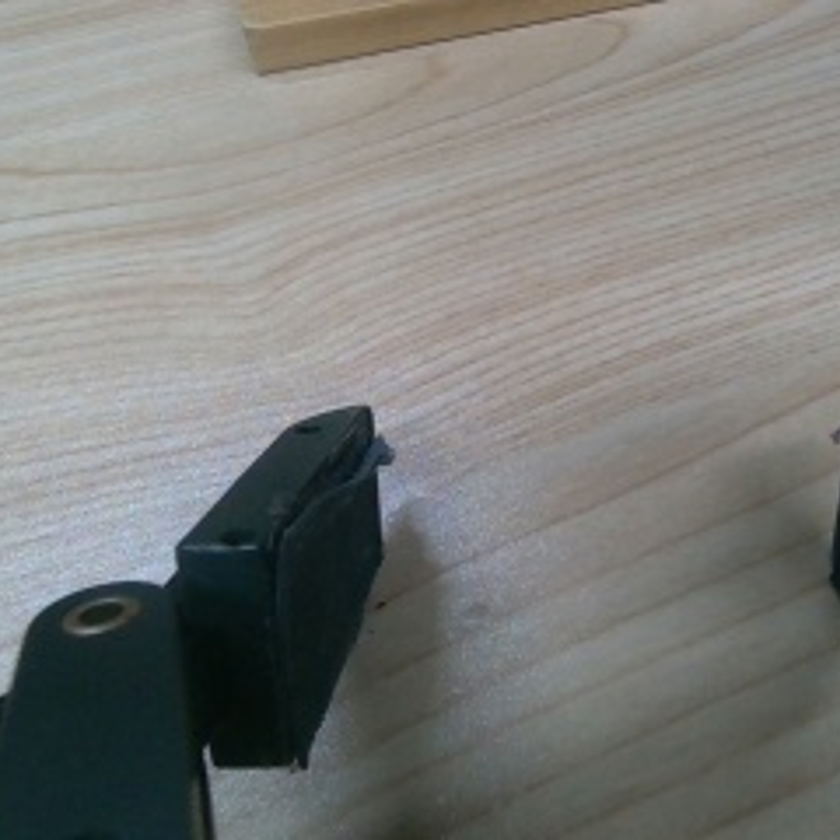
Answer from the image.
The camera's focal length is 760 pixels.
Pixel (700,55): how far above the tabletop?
about 0 centimeters
